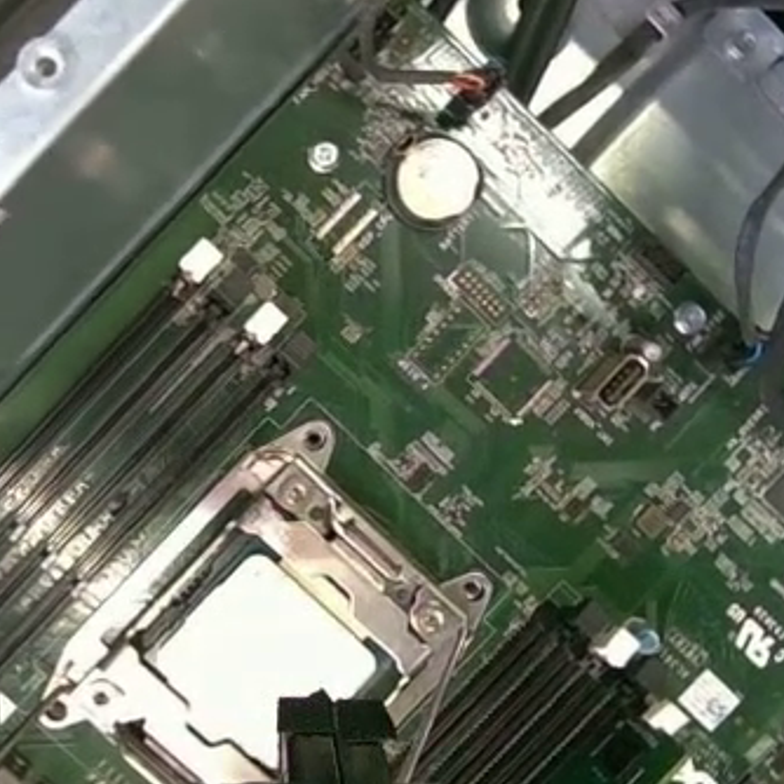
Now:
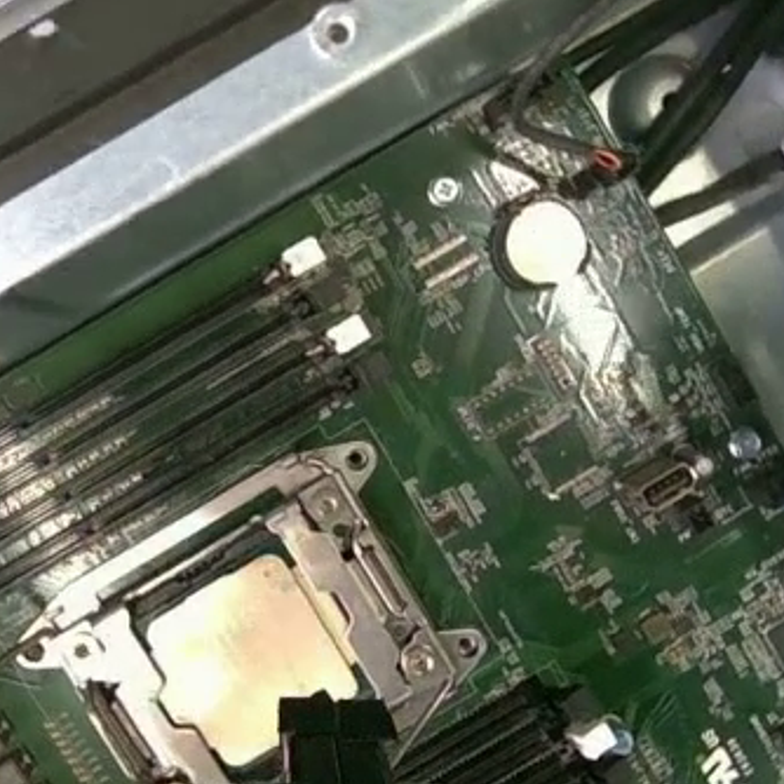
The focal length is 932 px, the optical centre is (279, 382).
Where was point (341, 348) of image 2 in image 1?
[262, 338]
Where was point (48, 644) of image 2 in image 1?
[67, 700]
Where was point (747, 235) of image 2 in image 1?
[639, 113]
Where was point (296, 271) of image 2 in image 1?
[199, 275]
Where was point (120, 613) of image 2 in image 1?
[127, 652]
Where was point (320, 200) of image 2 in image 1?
[207, 199]
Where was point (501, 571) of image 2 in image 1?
[485, 509]
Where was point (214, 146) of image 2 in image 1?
out of view
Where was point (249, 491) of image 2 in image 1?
[219, 500]
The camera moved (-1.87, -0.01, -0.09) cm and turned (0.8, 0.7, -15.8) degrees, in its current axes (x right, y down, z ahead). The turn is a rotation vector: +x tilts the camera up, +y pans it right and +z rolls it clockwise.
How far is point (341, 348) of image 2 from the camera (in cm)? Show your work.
Match in image 1: (262, 338)
Lens distortion: small
Corrected for the turn = (262, 338) rotated by (-0.8, -0.7, 15.8) degrees = (262, 346)
Parallax in x = 262 - 341 = -79 px
Pixels from centre = 262 - 279 = -17 px
Depth = (focal length * move right - pixels from centre * move ahead) / parallax = (932 * (-1.87) - (-17) * (-0.09)) / (-79) = (-1742.84 - 1.53) / (-79) = -1744.37 / (-79) = 22.1 cm
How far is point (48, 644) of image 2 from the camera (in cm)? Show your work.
Match in image 1: (67, 700)
Lens distortion: small
Corrected for the turn = (67, 700) rotated by (-0.8, -0.7, 15.8) degrees = (-27, 644)
Parallax in x = -27 - 48 = -75 px
Pixels from centre = -27 - 279 = -306 px
Depth = (focal length * move right - pixels from centre * move ahead) / parallax = (932 * (-1.87) - (-306) * (-0.09)) / (-75) = (-1742.84 - 27.54) / (-75) = -1770.38 / (-75) = 23.6 cm
